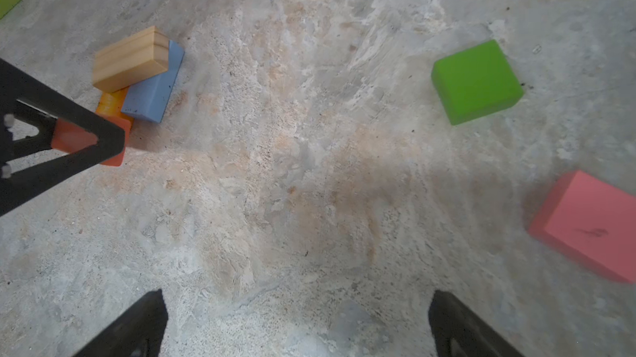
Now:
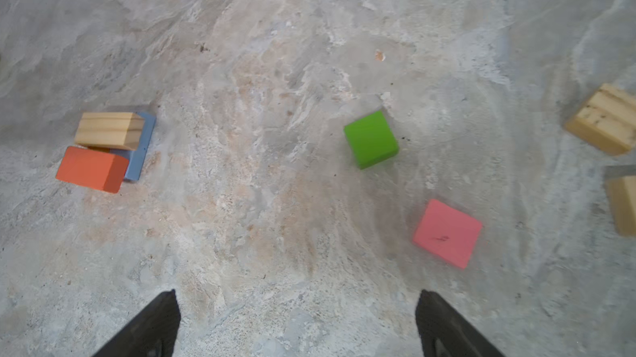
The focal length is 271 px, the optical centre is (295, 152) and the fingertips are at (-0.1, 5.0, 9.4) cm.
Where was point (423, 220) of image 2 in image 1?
[561, 202]
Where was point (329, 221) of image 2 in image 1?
[401, 191]
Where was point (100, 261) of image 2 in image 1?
[114, 211]
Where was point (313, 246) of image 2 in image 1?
[375, 222]
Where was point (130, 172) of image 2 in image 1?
[151, 112]
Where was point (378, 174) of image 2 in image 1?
[479, 134]
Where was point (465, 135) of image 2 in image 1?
[631, 83]
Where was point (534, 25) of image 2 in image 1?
out of view
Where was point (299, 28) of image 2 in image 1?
out of view
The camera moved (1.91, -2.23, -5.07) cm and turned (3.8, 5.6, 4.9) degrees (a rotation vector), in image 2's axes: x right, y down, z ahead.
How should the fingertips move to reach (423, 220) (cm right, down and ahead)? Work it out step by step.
In image 1: (561, 202)
Lens distortion: small
Without the rotation = (561, 202) rotated by (-3.8, -5.6, -4.9) degrees = (520, 195)
Disparity in x = 520 − 423 = 97 px
Pixels from centre = 520 − 295 = 225 px
Depth = (focal length × move right − pixels from centre × move ahead) / disparity = (271 × 1.91 − 225 × (-5.07)) / 97 = (517.61 − (-1140.75)) / 97 = 1658.36 / 97 = 17.1 cm
Right of the camera ≈ 8.1 cm
Down from the camera ≈ 4.0 cm
Offset = (right, down, depth) − fingertips = (8.1, 4.0, 17.1) − (-0.1, 5.0, 9.4) = (8.2, -1.0, 7.7) cm
If I closed now, would that point be between the fingertips? no
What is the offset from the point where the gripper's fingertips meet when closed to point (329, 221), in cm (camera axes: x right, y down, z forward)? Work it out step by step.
In image 1: (401, 191)
Lens distortion: small
Without the rotation = (401, 191) rotated by (-3.8, -5.6, -4.9) degrees = (376, 200)
Disparity in x = 376 − 329 = 47 px
Pixels from centre = 376 − 295 = 81 px
Depth = (focal length × move right − pixels from centre × move ahead) / disparity = (271 × 1.91 − 81 × (-5.07)) / 47 = (517.61 − (-410.67)) / 47 = 928.28 / 47 = 19.8 cm
Right of the camera ≈ 2.5 cm
Down from the camera ≈ 4.7 cm
Offset = (right, down, depth) − fingertips = (2.5, 4.7, 19.8) − (-0.1, 5.0, 9.4) = (2.6, -0.3, 10.4) cm
If I closed now, would that point be between the fingertips? no
